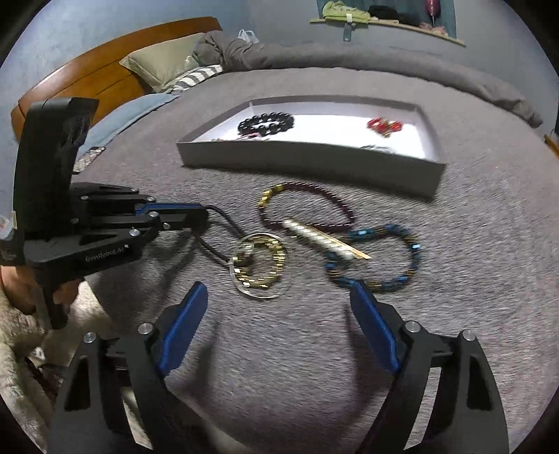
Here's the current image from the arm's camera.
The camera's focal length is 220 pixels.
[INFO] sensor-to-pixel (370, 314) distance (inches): 3.3
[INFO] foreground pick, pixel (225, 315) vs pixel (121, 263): pixel (121, 263)
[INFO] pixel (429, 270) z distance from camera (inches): 4.8
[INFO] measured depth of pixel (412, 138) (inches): 8.7
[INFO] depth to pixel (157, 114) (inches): 24.2
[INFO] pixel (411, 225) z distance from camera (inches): 5.5
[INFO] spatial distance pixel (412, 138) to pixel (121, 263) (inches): 12.9
